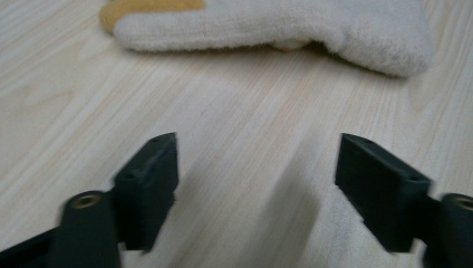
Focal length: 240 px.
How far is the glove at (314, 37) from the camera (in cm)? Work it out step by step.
Real span ≈ 18.0 cm
Endpoints: (116, 37), (430, 37)
Span in the image = 430 - 116 = 314 px
Depth = focal length · real span / span in the image = 240 · 18.0 / 314 = 13.8 cm
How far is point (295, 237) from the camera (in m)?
0.108
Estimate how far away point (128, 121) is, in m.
0.125
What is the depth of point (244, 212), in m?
0.111
